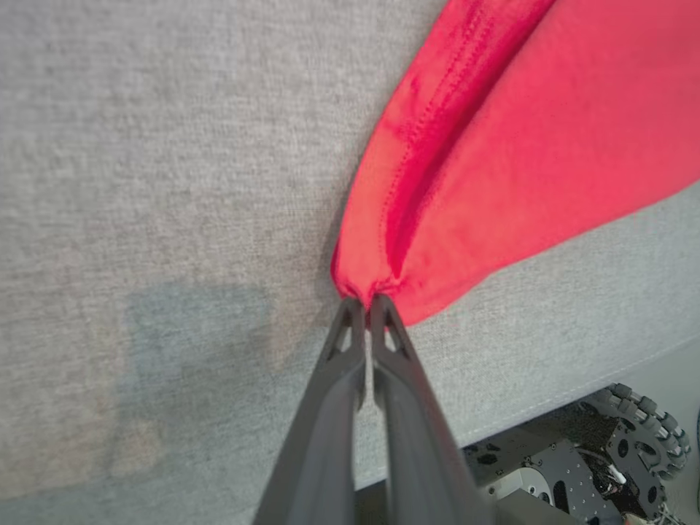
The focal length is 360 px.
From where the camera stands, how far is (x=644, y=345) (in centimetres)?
19.0

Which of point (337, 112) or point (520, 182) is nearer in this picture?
point (337, 112)

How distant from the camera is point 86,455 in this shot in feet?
0.312

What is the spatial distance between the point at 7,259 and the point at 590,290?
0.221 meters

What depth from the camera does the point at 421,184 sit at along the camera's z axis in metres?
0.130

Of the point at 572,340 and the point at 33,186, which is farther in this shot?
the point at 572,340

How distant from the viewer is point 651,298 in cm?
19.3

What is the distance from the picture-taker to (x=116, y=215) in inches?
3.88

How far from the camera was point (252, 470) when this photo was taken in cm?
11.3

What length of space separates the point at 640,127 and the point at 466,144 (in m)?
0.109

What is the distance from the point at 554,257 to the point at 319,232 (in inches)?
4.53

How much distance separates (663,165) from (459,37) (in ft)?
0.435

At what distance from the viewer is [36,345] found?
0.092 m

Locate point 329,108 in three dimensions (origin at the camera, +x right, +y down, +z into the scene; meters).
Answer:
(-0.007, -0.051, 0.121)

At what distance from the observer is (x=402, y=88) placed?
0.414 feet

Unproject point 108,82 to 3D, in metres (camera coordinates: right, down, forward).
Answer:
(-0.064, -0.048, 0.099)

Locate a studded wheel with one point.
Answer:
[639, 430]

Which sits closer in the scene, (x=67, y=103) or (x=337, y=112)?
(x=67, y=103)
